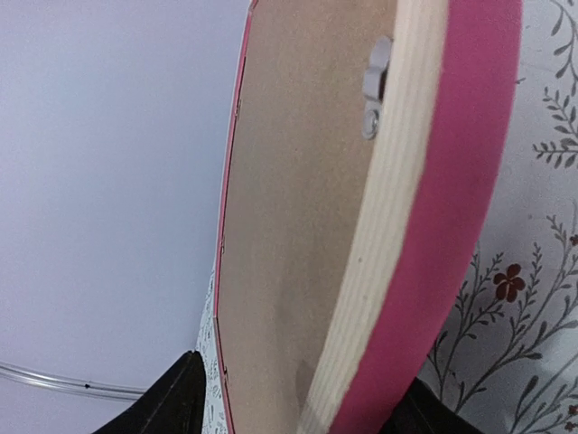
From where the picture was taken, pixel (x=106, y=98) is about 433 millimetres away.
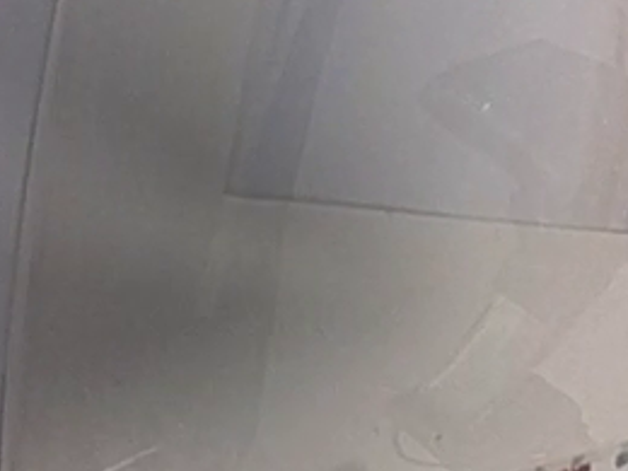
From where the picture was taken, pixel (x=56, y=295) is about 95 millimetres away.
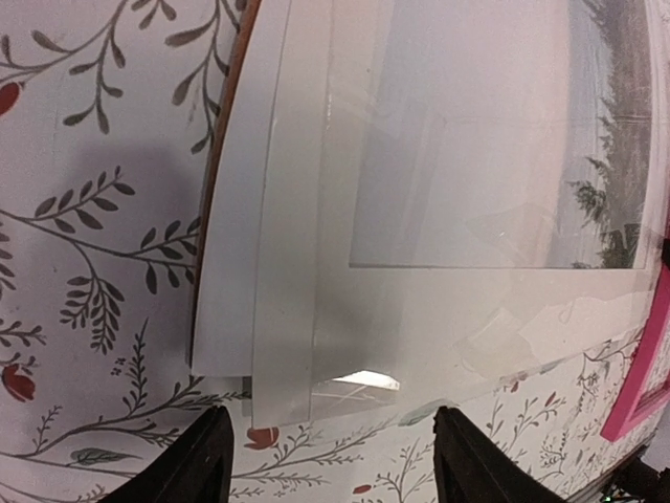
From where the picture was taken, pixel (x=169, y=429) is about 93 millimetres away.
